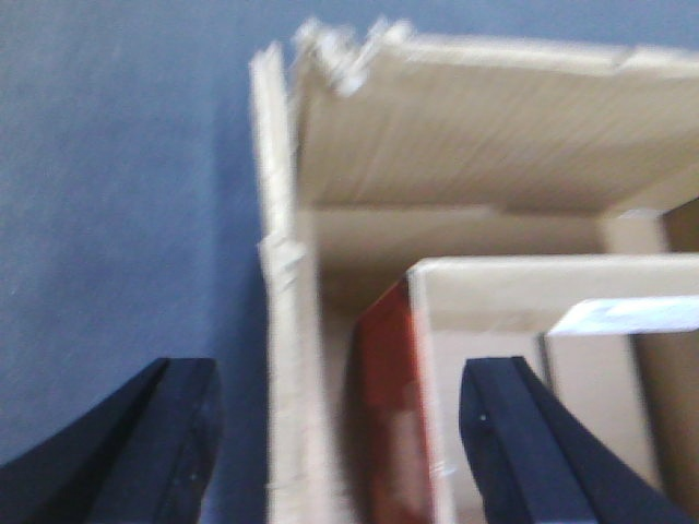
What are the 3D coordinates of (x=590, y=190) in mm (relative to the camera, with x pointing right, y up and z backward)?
(178, 34, -382)

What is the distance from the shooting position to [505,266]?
22.9 centimetres

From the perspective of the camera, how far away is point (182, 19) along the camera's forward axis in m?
0.435

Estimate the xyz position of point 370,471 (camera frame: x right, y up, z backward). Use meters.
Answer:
(0.020, -0.139, -0.324)

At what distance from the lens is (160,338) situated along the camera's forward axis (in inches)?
13.57

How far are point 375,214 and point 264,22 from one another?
19.7 centimetres

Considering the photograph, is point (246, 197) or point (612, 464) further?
point (246, 197)

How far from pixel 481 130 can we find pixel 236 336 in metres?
0.196

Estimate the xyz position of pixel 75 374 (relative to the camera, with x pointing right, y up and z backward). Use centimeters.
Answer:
(-15.9, -8.3, -33.2)

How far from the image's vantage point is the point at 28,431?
1.041 feet

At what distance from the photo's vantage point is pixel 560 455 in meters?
0.080

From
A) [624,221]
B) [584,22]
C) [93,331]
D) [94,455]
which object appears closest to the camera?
[94,455]

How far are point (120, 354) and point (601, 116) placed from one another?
31.2 centimetres

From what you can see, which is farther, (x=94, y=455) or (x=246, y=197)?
(x=246, y=197)

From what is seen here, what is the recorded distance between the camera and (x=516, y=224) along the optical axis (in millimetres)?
406

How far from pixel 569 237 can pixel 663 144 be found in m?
0.104

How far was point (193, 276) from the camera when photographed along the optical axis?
0.357m

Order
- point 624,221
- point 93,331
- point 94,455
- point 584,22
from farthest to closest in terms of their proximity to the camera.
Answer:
point 584,22 > point 624,221 > point 93,331 > point 94,455

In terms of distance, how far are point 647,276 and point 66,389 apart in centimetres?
32.2

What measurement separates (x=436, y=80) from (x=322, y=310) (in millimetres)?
172

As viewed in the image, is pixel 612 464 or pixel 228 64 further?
pixel 228 64

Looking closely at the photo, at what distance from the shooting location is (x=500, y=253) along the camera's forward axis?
0.394 meters

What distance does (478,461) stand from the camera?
0.095 m
